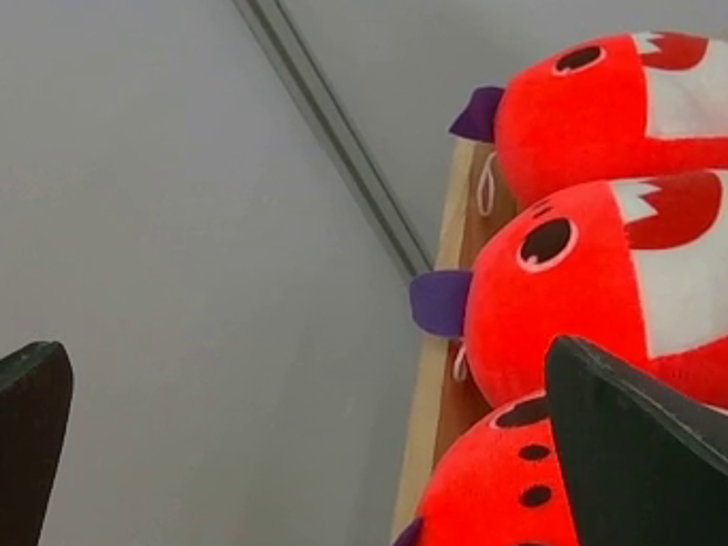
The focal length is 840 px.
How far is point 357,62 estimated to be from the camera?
2.563 ft

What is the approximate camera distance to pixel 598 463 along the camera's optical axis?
125 mm

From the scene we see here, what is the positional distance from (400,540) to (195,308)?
0.356 meters

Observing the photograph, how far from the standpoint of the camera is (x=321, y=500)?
0.641 meters

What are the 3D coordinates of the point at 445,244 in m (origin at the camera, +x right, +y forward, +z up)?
(0.040, 0.428, 0.015)

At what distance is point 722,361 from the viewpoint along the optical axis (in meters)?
0.285

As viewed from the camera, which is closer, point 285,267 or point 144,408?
point 144,408

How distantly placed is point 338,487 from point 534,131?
1.265ft

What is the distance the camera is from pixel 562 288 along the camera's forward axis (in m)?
0.294

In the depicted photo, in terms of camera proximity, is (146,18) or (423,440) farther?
(146,18)

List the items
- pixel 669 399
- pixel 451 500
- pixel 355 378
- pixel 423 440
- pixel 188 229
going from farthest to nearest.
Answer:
pixel 355 378 > pixel 188 229 > pixel 423 440 > pixel 451 500 > pixel 669 399

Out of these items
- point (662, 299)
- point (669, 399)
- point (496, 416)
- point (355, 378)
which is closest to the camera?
point (669, 399)

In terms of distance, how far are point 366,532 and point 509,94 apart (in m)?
0.418

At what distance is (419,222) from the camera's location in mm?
891

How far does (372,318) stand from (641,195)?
521 mm

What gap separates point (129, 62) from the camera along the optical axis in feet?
1.882

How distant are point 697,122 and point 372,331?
48.2 cm

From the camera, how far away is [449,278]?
34.6 centimetres

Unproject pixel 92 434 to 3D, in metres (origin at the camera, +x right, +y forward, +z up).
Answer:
(-0.150, 0.451, -0.089)

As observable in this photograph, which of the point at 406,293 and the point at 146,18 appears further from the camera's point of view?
the point at 406,293

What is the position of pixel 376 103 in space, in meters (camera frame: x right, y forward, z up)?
(0.011, 0.808, 0.164)

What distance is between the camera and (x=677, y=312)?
28.0 cm

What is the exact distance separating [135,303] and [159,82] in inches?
7.19
